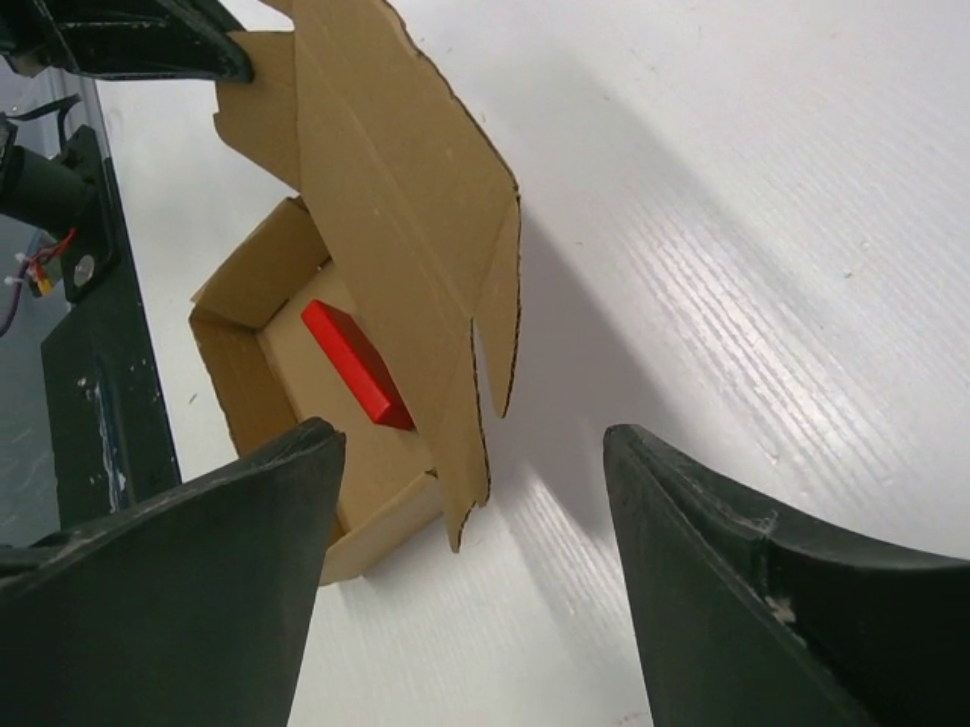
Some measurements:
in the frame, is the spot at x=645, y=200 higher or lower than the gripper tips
higher
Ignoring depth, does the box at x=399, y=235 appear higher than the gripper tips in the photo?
yes
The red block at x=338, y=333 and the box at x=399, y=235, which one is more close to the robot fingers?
box
